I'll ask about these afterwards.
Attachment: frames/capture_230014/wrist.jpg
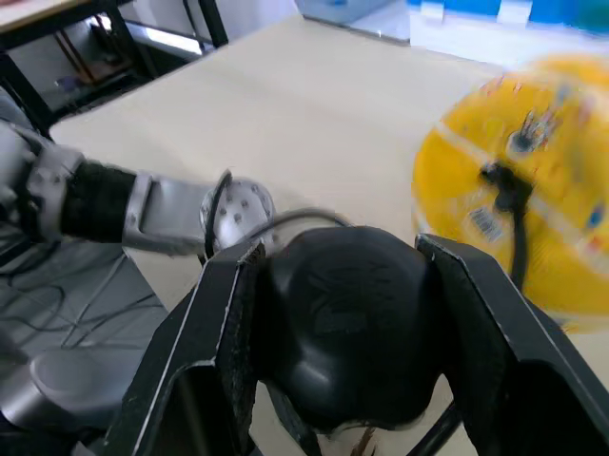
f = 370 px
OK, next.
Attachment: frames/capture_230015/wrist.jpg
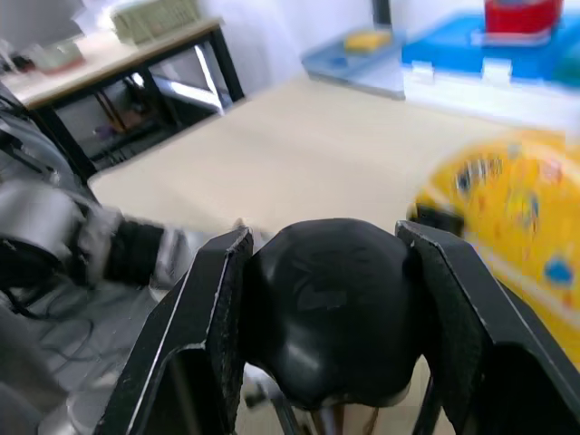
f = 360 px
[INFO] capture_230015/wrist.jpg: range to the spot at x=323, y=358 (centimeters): 6.7
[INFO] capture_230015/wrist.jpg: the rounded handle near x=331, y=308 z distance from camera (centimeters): 7.1
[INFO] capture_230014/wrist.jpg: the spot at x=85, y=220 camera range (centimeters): 25.7
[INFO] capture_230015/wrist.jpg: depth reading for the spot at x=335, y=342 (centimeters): 6.8
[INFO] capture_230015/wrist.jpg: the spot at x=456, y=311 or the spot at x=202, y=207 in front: spot at x=456, y=311
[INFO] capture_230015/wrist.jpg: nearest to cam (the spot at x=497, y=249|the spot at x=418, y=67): spot at x=497, y=249
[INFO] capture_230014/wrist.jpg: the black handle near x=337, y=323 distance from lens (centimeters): 7.1
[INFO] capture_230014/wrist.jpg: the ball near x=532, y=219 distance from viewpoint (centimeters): 20.7
